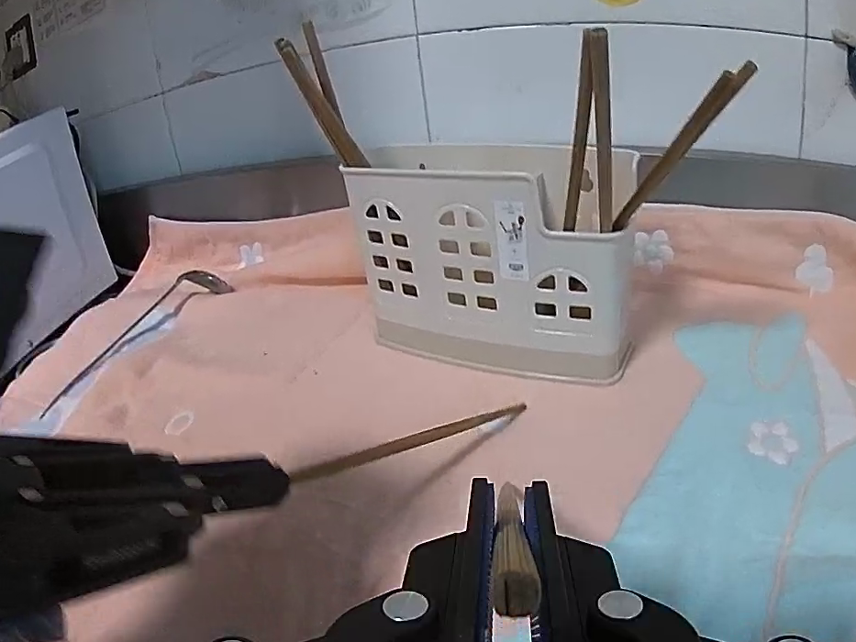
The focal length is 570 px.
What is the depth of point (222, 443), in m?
0.348
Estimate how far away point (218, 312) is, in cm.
49.1
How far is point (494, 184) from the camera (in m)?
0.314
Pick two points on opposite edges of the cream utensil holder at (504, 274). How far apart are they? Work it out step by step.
Real size ≈ 15.5 cm
Edge pixels: (484, 367), (488, 146)
Apparent size = sqrt((488 - 484)^2 + (367 - 146)^2) = 221 px
